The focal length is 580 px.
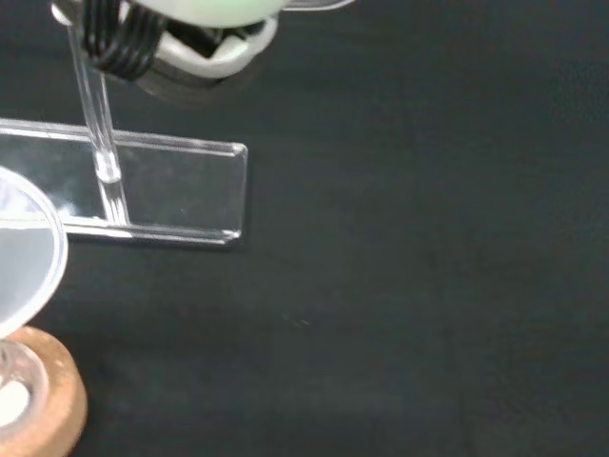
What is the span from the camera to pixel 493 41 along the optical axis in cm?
64.2

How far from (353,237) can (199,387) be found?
16.0 centimetres

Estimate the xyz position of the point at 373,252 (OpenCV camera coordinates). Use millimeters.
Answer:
(49, 17, 431)

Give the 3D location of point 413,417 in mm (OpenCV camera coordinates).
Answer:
(64, 114, 354)

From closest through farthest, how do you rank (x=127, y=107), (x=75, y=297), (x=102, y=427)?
(x=102, y=427), (x=75, y=297), (x=127, y=107)

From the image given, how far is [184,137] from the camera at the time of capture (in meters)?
0.48

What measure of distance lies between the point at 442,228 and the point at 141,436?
0.26 meters

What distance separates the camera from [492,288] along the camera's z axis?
0.42 m

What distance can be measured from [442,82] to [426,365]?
0.32 metres

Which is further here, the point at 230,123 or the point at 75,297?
the point at 230,123

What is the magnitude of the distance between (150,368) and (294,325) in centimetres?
9.4

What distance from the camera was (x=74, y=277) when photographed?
38.7cm

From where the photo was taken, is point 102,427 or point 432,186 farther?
point 432,186

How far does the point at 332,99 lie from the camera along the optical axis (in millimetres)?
542

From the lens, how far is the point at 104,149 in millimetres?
412

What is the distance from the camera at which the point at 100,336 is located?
1.190 ft

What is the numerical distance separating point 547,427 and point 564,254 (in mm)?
147

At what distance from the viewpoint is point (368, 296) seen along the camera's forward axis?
1.330ft

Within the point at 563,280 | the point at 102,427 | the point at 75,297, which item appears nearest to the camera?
the point at 102,427

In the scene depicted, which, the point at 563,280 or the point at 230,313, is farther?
the point at 563,280

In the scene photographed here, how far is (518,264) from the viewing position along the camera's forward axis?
17.41 inches

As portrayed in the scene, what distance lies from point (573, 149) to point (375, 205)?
212 millimetres

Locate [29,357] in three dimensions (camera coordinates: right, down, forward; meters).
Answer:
(-0.145, 0.067, 0.307)
